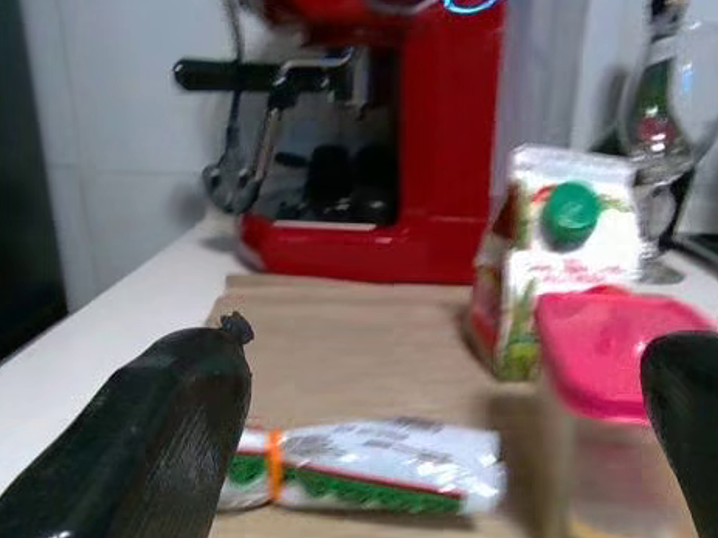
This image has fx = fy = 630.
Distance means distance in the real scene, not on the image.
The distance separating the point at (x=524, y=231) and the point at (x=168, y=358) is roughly 23.6 cm.
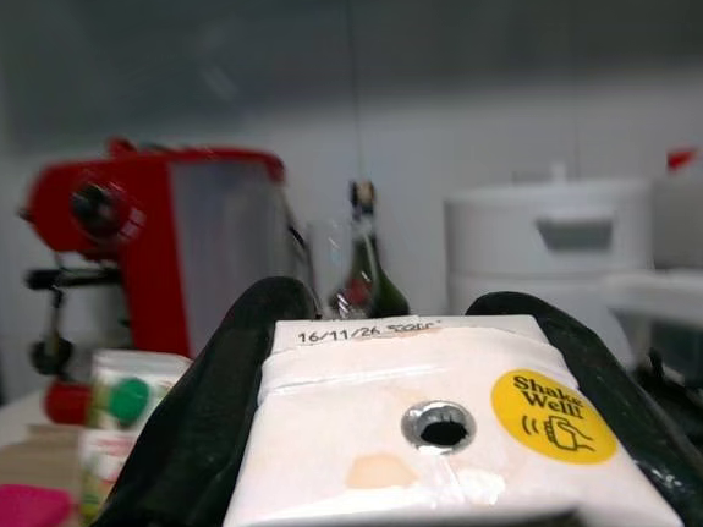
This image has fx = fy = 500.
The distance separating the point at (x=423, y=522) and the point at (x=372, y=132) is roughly 59.9 cm.
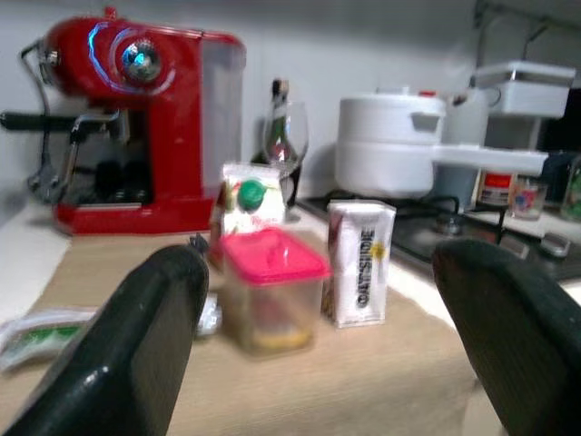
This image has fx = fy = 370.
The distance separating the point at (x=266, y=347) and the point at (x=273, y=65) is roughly 59.0 cm.
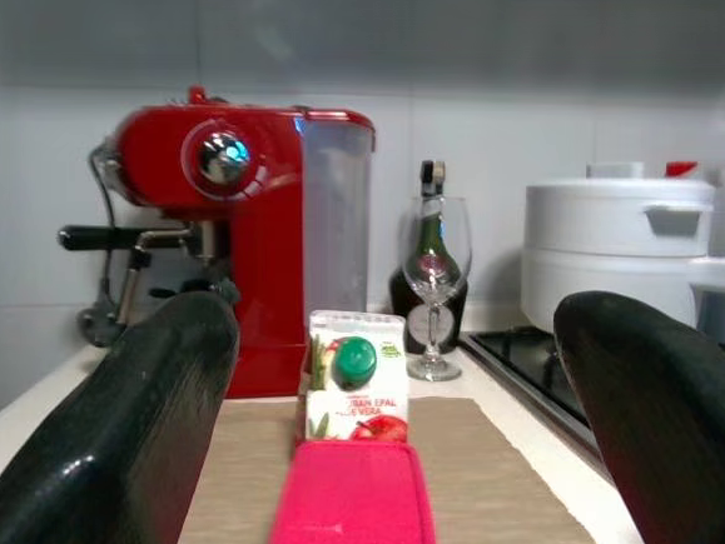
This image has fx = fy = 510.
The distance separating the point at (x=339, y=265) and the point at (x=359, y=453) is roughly 24.5 cm.
